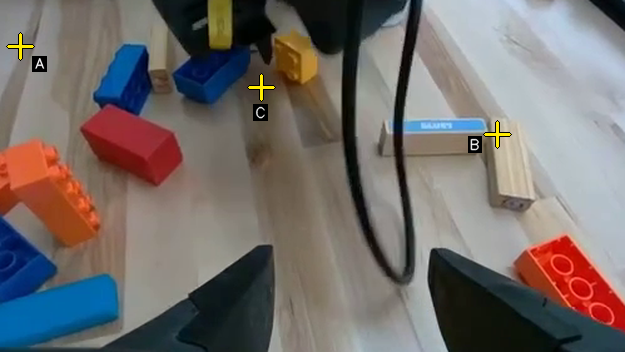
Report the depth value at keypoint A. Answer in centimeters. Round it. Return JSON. {"value_cm": 39}
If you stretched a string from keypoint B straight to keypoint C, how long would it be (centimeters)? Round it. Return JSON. {"value_cm": 20}
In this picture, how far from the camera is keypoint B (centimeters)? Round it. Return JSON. {"value_cm": 31}
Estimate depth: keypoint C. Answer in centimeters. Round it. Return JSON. {"value_cm": 36}
